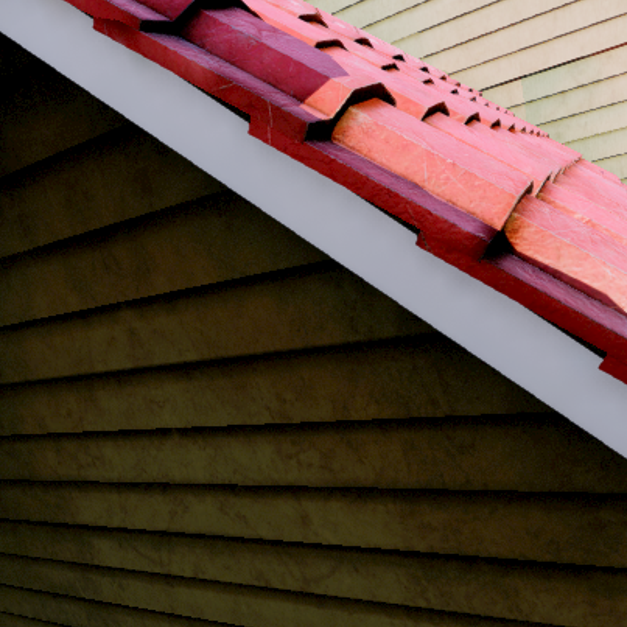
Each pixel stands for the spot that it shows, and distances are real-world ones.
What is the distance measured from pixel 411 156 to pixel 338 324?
22.0 inches

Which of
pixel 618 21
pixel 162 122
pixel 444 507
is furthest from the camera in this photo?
pixel 618 21

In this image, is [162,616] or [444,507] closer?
[444,507]

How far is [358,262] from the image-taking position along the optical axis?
3.45ft

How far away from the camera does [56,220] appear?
1.91m

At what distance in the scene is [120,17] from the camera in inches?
45.6

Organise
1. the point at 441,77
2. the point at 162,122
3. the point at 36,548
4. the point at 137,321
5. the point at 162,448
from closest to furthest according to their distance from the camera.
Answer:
the point at 162,122 < the point at 137,321 < the point at 162,448 < the point at 36,548 < the point at 441,77

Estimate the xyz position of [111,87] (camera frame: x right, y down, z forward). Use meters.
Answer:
(-0.43, -0.49, 1.23)

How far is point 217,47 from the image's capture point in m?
1.19

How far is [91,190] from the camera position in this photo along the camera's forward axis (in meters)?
1.79

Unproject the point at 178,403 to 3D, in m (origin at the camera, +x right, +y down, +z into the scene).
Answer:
(-0.49, 0.34, 1.91)

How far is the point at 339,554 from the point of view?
69.2 inches

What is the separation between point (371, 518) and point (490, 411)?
2.03ft

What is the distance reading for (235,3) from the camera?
52.4 inches

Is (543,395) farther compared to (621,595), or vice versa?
(621,595)

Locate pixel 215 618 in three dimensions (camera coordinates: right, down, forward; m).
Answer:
(-0.44, 1.41, 2.24)

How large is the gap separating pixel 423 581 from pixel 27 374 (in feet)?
6.06

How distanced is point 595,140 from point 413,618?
526 cm

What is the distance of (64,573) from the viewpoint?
9.09ft

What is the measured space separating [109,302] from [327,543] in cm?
117

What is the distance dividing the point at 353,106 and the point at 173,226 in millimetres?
770

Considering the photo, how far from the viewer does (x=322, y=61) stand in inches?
47.1

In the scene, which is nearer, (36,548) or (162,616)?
(162,616)
